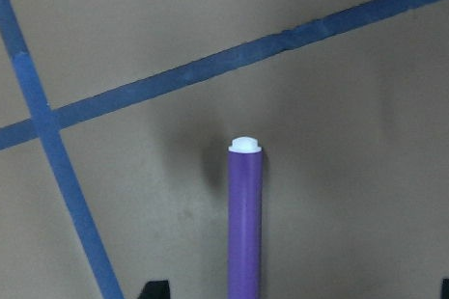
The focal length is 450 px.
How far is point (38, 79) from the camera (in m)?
0.214
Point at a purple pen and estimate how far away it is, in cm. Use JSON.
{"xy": [245, 152], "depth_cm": 20.7}
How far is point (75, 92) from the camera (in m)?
0.215
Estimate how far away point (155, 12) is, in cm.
21.1
